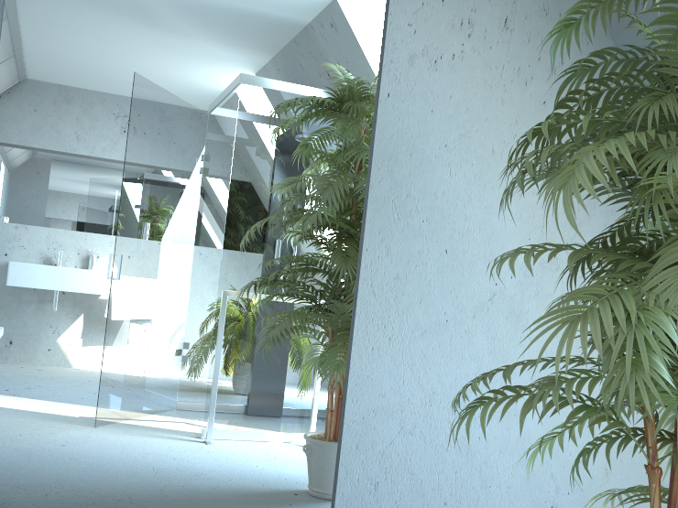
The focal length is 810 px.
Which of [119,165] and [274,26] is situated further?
[274,26]

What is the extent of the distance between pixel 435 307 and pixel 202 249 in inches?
30.4

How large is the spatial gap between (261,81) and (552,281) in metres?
1.17

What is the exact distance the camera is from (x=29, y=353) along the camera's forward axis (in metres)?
2.22

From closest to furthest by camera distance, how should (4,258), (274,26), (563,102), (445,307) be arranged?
1. (563,102)
2. (4,258)
3. (274,26)
4. (445,307)

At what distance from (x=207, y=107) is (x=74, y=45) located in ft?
1.30

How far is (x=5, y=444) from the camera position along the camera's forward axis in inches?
86.6

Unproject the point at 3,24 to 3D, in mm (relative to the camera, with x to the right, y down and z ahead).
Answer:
(-905, -619, 2219)

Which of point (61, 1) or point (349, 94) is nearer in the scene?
point (61, 1)

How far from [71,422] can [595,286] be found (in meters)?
1.51

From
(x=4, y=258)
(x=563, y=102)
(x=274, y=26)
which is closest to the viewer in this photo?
(x=563, y=102)

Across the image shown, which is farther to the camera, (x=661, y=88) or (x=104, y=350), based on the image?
(x=104, y=350)

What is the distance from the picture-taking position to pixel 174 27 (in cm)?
237

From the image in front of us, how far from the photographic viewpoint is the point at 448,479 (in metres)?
2.63

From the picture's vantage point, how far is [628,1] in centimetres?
188

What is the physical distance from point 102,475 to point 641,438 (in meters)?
1.46

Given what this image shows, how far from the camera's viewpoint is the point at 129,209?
2319 millimetres

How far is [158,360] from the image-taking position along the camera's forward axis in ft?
7.67

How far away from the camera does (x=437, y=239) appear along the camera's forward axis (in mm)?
2623

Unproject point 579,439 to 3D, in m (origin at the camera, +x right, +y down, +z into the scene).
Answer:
(0.83, 0.65, 2.79)

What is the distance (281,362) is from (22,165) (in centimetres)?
93

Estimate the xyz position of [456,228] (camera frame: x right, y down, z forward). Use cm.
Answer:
(38, -8, 265)

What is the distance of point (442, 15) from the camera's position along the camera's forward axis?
2.64 meters
